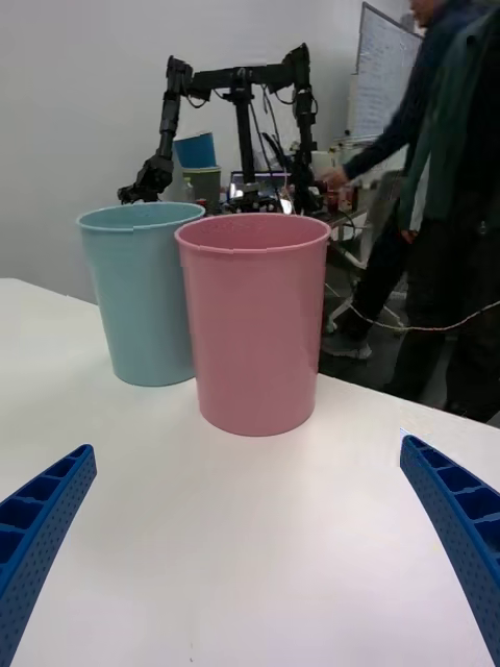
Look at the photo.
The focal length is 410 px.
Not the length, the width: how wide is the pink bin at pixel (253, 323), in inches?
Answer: 5.6
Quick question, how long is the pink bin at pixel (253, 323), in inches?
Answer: 10.4
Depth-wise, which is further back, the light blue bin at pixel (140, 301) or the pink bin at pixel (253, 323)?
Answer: light blue bin
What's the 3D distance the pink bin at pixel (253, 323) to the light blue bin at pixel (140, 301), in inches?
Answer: 7.0
